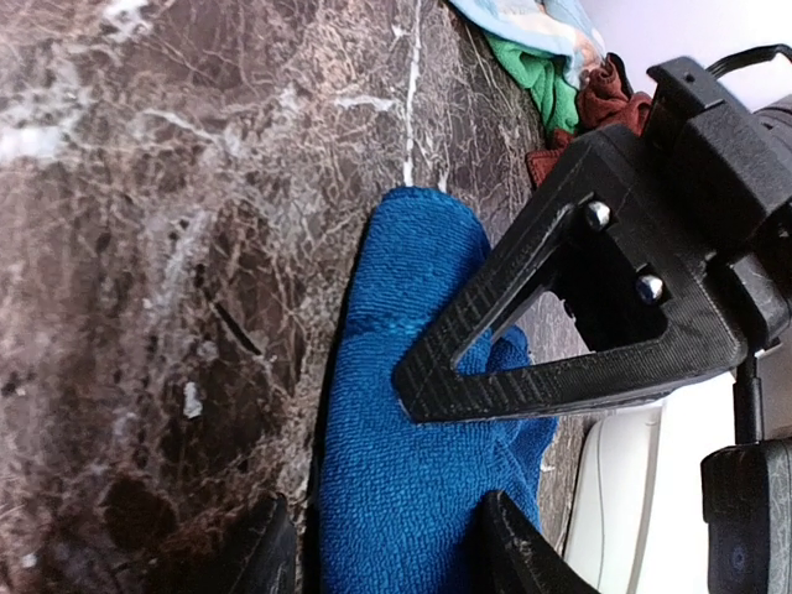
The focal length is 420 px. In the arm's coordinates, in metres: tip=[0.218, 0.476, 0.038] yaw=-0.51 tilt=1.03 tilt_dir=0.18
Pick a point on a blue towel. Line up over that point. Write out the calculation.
Blue towel: at (408, 494)
Going straight down, the gripper lands at: (385, 513)
Gap right in the picture ≈ -0.002 m
Gap up in the picture ≈ 0.007 m
Picture right, in the arm's axes = (cos(yaw), sin(yaw)) = (cos(-0.51), sin(-0.51)) = (0.873, -0.488)
Picture up, in the arm's axes = (-sin(yaw), cos(yaw)) = (0.488, 0.873)
Move = gap right * picture right + gap up * picture up = -0.002 * (0.873, -0.488) + 0.007 * (0.488, 0.873) = (0.002, 0.007) m
Target = tip + move = (0.218, 0.476) + (0.002, 0.007) = (0.220, 0.483) m
Length of the move = sqrt(0.002^2 + 0.007^2) = 0.007 m
Lined up before the move (within 0.02 m)? 0.007 < 0.02, so yes
